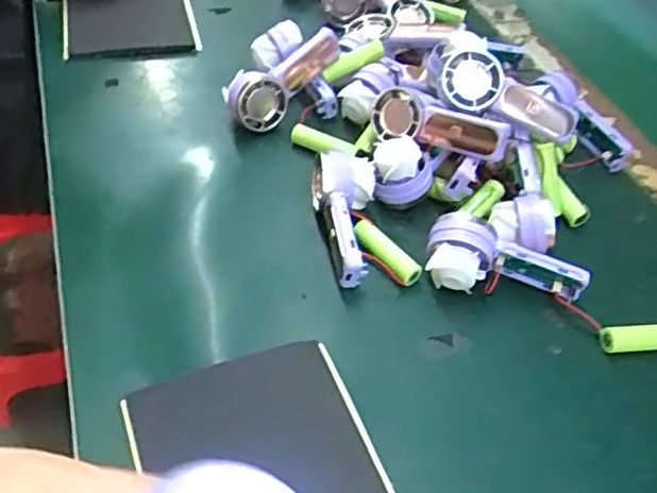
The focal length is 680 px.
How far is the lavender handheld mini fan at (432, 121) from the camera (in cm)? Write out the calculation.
Opposite edges: (371, 109), (509, 138)
Physical size ≈ 9.2 cm
Size in the image = sqrt((509 - 371)^2 + (138 - 109)^2) = 141 px
Depth = focal length * physical size / size in the image = 680 * 9.2 / 141 = 44.4 cm
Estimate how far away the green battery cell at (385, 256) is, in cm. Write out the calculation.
Opposite edges: (355, 223), (416, 280)
Physical size ≈ 5.1 cm
Size in the image = sqrt((416 - 355)^2 + (280 - 223)^2) = 83 px
Depth = focal length * physical size / size in the image = 680 * 5.1 / 83 = 41.8 cm
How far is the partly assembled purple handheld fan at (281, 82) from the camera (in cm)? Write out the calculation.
Opposite edges: (329, 28), (238, 123)
Physical size ≈ 9.9 cm
Size in the image = sqrt((329 - 238)^2 + (123 - 28)^2) = 132 px
Depth = focal length * physical size / size in the image = 680 * 9.9 / 132 = 51.0 cm
